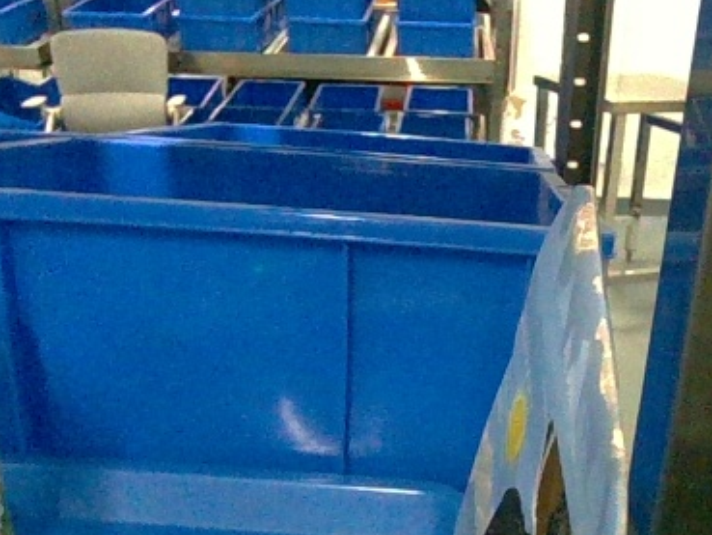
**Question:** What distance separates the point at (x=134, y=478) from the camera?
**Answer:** 46.3 centimeters

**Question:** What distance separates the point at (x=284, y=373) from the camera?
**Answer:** 43.5 centimeters

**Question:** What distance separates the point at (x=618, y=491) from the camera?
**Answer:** 7.4 centimeters

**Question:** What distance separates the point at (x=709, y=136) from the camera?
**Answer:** 23.9 centimeters

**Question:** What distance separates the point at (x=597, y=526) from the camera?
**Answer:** 7.6 centimeters

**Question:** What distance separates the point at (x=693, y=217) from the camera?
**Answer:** 25.3 centimeters

